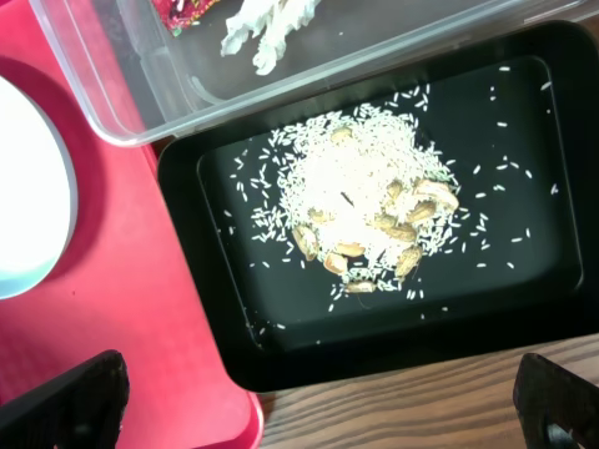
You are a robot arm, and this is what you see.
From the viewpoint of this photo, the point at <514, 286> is 11 inches away.
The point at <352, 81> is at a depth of 10 inches.
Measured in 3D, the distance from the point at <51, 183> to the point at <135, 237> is 3 inches.
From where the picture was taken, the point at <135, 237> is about 13 inches away.
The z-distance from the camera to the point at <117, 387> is 4 inches.
